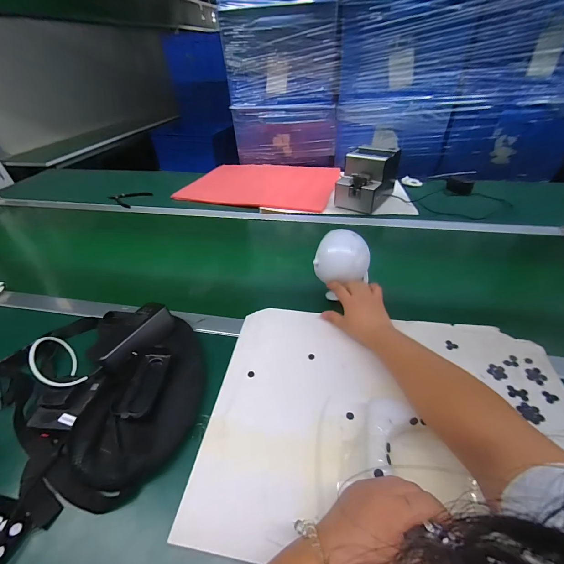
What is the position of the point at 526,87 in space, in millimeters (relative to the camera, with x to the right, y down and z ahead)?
(827, -658, 950)

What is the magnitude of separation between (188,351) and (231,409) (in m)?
0.119

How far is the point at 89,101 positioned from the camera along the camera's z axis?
6.690 ft

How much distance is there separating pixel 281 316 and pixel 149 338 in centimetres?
22.8

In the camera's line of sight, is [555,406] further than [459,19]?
No

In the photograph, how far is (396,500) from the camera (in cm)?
24.4

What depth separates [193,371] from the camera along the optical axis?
0.437m

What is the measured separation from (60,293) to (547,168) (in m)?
2.093

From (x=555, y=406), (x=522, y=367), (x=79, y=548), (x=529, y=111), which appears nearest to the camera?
(x=79, y=548)

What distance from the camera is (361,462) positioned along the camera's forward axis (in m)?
0.333

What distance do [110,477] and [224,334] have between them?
0.241 metres

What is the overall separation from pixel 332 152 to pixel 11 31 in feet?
6.440

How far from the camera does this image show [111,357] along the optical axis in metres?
0.417

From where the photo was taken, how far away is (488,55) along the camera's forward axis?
2.995 feet

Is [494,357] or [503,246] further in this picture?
[503,246]

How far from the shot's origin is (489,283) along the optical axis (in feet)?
4.155

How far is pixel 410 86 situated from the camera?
99.7 centimetres

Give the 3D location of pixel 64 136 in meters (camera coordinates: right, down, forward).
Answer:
(-1.514, -1.010, 1.953)

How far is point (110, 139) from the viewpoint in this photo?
7.225 feet

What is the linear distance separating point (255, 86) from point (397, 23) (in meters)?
0.501

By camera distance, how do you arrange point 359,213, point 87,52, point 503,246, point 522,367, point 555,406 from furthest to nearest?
point 87,52
point 503,246
point 359,213
point 522,367
point 555,406

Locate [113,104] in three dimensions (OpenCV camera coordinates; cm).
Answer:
(-130.3, -137.4, 217.8)

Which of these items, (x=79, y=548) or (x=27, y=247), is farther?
(x=27, y=247)
